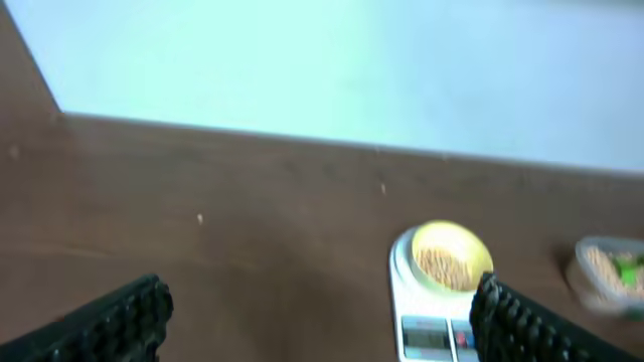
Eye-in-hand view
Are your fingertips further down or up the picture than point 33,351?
In the picture, the fingertips appear further up.
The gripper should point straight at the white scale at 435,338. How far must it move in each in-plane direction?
You'd go 15.3 cm right and 32.0 cm down.
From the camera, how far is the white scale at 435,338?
I'd say 44.8 cm.
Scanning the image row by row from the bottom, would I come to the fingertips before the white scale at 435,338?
No.
